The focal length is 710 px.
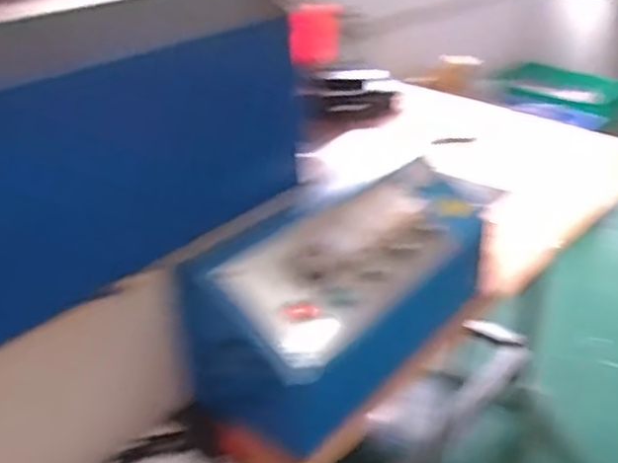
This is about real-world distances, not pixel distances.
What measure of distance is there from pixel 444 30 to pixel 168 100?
2.148m

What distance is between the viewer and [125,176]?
34.80 inches

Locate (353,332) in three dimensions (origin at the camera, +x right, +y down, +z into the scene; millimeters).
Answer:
(59, 128, 911)

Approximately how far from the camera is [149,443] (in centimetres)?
93.2

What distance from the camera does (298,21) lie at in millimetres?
1800

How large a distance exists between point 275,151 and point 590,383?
1621mm

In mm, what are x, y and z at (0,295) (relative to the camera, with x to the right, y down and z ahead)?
(-351, 73, 856)

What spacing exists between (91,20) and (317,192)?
0.388m

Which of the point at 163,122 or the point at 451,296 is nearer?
the point at 163,122

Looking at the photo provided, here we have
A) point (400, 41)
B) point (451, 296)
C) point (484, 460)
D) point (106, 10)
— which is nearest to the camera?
point (106, 10)

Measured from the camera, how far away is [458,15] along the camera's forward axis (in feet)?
9.187

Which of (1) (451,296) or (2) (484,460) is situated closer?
(1) (451,296)

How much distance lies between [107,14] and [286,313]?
1.357ft

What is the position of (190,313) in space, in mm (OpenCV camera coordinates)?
(-140, 98, 879)

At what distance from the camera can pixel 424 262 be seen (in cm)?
100.0

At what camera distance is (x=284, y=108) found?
3.305 ft

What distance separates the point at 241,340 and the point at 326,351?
108 millimetres

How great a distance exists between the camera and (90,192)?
33.86 inches

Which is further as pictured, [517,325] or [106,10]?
[517,325]

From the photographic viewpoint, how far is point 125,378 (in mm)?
961

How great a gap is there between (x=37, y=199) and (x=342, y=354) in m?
0.403

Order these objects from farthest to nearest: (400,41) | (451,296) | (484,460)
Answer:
(400,41), (484,460), (451,296)

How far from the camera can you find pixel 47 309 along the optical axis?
899mm
